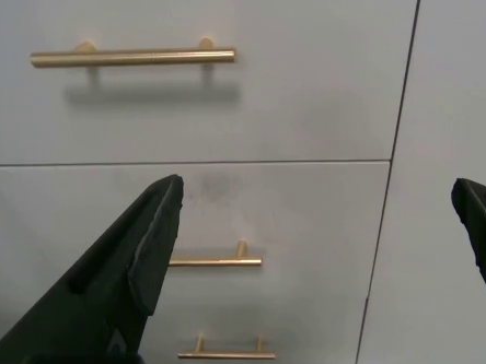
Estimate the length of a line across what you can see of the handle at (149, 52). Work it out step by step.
Real size ≈ 13.3 cm
Opposite edges: (30, 56), (235, 50)
Size in pixels = √((235 - 30)² + (56 - 50)²) = 205 px
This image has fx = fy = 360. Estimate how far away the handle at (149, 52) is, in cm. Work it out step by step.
Distance = focal length × real size / size in pixels = 360 × 13.3 / 205 = 23.4 cm
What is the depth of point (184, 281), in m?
0.419
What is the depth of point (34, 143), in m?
0.295
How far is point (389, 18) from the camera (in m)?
0.233
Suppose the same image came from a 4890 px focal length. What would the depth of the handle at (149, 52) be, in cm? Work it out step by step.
Distance = focal length × real size / size in pixels = 4890 × 13.3 / 205 = 317.3 cm
